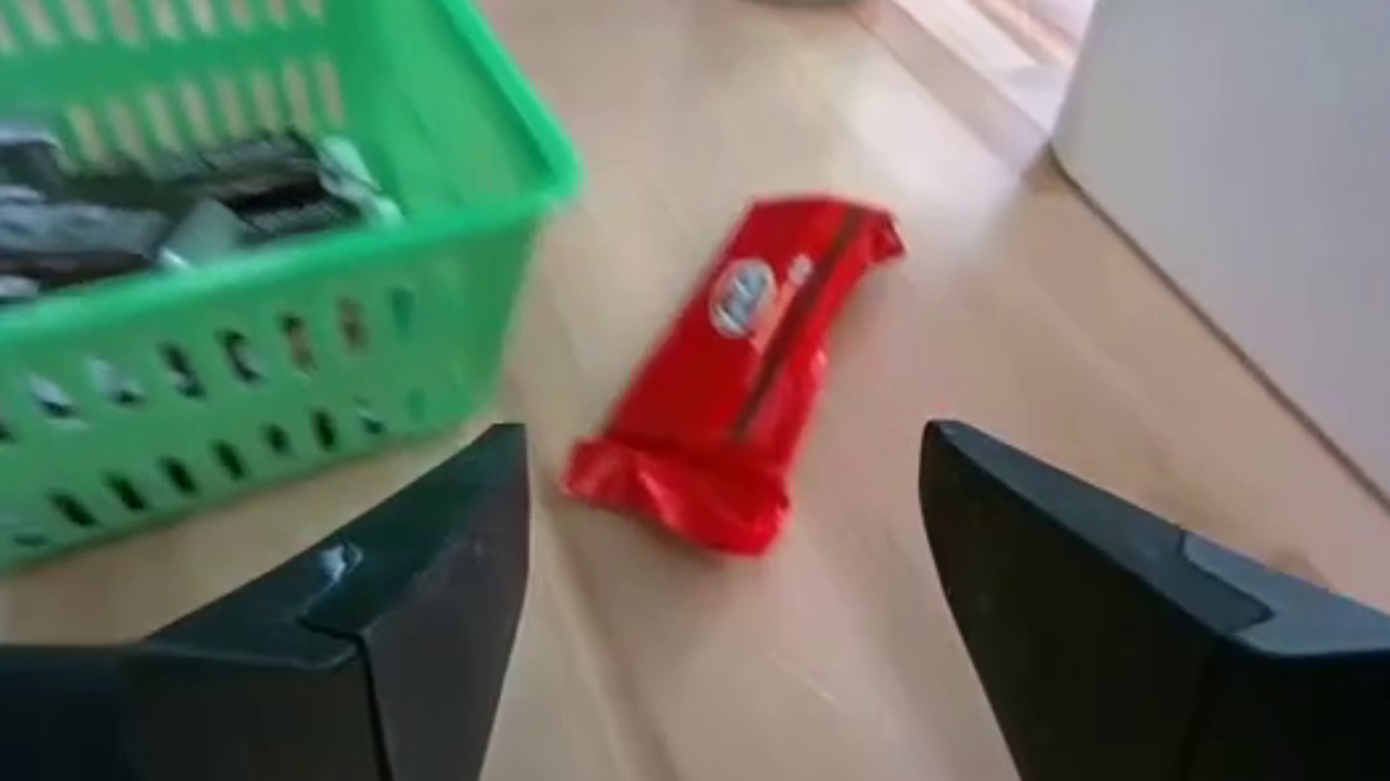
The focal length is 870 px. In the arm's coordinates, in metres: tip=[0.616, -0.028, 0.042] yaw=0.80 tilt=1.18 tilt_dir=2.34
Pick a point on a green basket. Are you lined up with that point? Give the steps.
Green basket: at (146, 424)
Going straight down, the gripper lands at: (718, 610)
Error right in the image ~ -0.079 m
Error up in the image ~ 0.007 m
Image right, in the arm's axes = (cos(yaw), sin(yaw)) = (cos(0.80), sin(0.80)) = (0.697, 0.717)
Image up, in the arm's axes = (-sin(yaw), cos(yaw)) = (-0.717, 0.697)
Move = error right * image right + error up * image up = -0.079 * (0.697, 0.717) + 0.007 * (-0.717, 0.697) = (-0.060, -0.052) m
Goal = tip + move = (0.616, -0.028) + (-0.060, -0.052) = (0.556, -0.080) m
Distance to move = sqrt((-0.060)**2 + (-0.052)**2) = 0.079 m
Lined up (within 0.02 m)? 0.079 >= 0.02, so no
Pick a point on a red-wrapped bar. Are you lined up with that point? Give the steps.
Red-wrapped bar: at (742, 369)
Going straight down, the gripper lands at: (718, 610)
Error right in the image ~ 0.004 m
Error up in the image ~ 0.036 m
Image right, in the arm's axes = (cos(yaw), sin(yaw)) = (cos(0.80), sin(0.80)) = (0.697, 0.717)
Image up, in the arm's axes = (-sin(yaw), cos(yaw)) = (-0.717, 0.697)
Move = error right * image right + error up * image up = 0.004 * (0.697, 0.717) + 0.036 * (-0.717, 0.697) = (-0.023, 0.028) m
Goal = tip + move = (0.616, -0.028) + (-0.023, 0.028) = (0.593, 0.000) m
Distance to move = sqrt((-0.023)**2 + 0.028**2) = 0.036 m
Lined up (within 0.02 m)? 0.036 >= 0.02, so no
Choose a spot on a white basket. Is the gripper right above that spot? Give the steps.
White basket: at (1335, 197)
Going straight down, the gripper lands at: (718, 610)
Error right in the image ~ 0.113 m
Error up in the image ~ 0.064 m
Image right, in the arm's axes = (cos(yaw), sin(yaw)) = (cos(0.80), sin(0.80)) = (0.697, 0.717)
Image up, in the arm's axes = (-sin(yaw), cos(yaw)) = (-0.717, 0.697)
Move = error right * image right + error up * image up = 0.113 * (0.697, 0.717) + 0.064 * (-0.717, 0.697) = (0.033, 0.126) m
Goal = tip + move = (0.616, -0.028) + (0.033, 0.126) = (0.649, 0.098) m
Distance to move = sqrt(0.033**2 + 0.126**2) = 0.130 m
Lined up (within 0.02 m)? 0.130 >= 0.02, so no
